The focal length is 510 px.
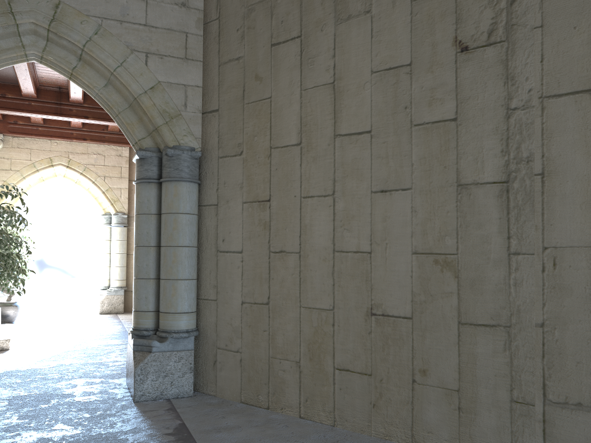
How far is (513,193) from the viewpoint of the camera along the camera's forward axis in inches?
94.2

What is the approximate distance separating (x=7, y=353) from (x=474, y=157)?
4845 mm

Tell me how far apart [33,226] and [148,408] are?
26.6 feet

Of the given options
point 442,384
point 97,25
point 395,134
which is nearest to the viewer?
point 442,384

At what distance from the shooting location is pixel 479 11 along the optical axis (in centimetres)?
252

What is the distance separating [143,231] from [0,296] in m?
5.89

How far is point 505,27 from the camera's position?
96.0 inches

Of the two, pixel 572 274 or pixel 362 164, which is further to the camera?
pixel 362 164

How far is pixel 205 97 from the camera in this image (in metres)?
3.76

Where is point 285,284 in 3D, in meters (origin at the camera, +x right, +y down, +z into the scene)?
(-0.06, 0.25, 3.24)

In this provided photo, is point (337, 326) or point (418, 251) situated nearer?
point (418, 251)

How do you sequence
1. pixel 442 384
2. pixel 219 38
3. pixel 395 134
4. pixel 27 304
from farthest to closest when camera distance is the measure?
pixel 27 304 > pixel 219 38 > pixel 395 134 > pixel 442 384

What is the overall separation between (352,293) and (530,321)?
956 mm

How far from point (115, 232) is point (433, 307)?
7.39 m

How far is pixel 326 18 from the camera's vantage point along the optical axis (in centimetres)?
310

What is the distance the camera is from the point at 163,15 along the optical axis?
3590 mm

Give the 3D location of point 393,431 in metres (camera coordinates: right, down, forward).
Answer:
(0.52, 1.00, 2.74)

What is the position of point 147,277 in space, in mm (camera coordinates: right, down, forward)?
(-1055, 231, 3644)

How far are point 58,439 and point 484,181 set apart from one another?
2570mm

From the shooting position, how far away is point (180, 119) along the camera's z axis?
3.62 meters

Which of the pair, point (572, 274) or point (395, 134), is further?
point (395, 134)

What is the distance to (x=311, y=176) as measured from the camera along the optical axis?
10.3 ft

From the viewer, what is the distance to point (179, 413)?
319cm
